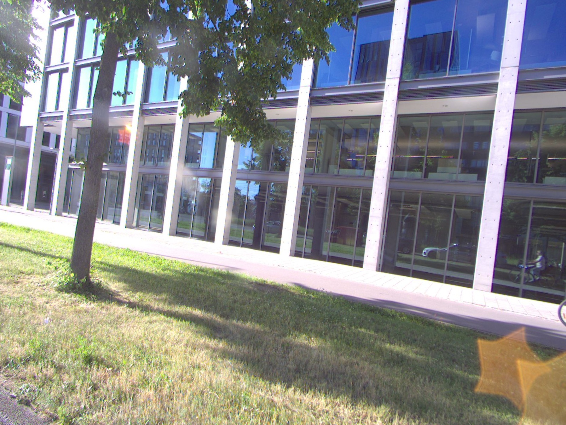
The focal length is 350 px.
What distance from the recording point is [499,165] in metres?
12.1

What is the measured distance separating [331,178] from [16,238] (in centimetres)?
1250

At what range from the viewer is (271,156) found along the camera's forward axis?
18.5 m

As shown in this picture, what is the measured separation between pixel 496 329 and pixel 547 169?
69.4 ft

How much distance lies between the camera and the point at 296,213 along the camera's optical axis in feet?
51.1

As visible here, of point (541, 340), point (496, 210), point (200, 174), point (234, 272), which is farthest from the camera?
point (200, 174)

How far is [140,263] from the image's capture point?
342 inches

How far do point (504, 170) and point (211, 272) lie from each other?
32.9ft

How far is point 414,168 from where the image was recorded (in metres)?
25.1

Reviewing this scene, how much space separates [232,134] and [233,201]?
11.2 metres

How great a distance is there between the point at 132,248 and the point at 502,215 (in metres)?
12.7

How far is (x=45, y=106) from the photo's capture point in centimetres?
2691

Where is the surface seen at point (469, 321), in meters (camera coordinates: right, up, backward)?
(3.86, -2.18, -7.43)

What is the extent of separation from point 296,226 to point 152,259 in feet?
23.0

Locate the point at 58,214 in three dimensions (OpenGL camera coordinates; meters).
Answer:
(-16.38, -0.16, -24.57)

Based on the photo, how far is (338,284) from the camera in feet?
32.5

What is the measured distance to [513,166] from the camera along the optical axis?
2407cm

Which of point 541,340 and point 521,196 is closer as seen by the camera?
point 541,340

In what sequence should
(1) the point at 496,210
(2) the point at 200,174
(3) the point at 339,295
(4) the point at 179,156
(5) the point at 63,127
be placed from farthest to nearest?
(5) the point at 63,127, (2) the point at 200,174, (4) the point at 179,156, (1) the point at 496,210, (3) the point at 339,295

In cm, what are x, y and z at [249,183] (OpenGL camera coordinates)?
(-186, 151, -1911)

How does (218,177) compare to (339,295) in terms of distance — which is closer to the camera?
(339,295)

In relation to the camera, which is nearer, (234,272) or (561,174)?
(234,272)

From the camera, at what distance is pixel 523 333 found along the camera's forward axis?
7.02 metres
